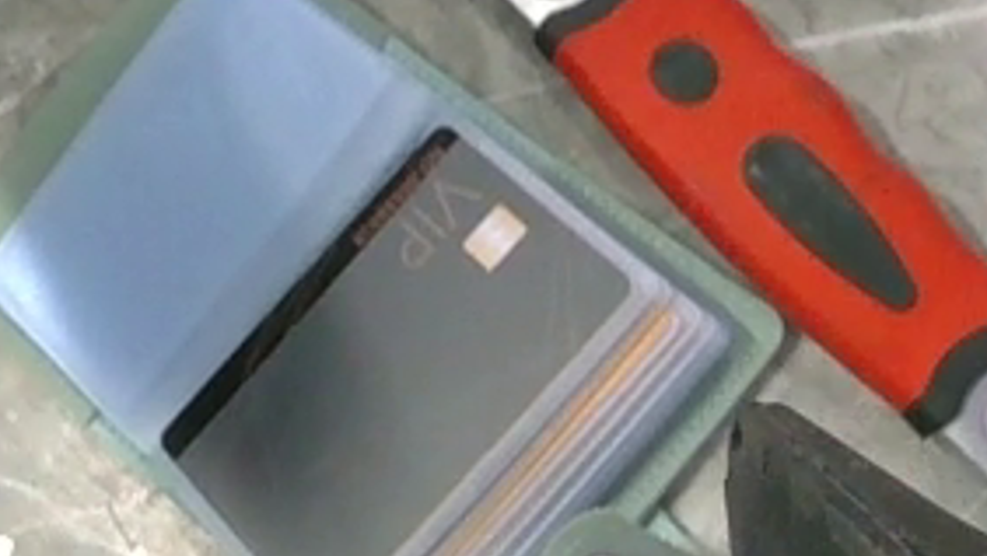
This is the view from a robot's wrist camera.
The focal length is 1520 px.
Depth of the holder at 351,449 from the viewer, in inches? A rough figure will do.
11 in
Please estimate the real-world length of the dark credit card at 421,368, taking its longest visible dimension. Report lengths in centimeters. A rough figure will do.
8 cm
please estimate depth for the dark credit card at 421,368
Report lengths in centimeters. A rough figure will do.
29 cm
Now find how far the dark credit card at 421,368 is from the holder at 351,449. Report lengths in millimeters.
20 mm
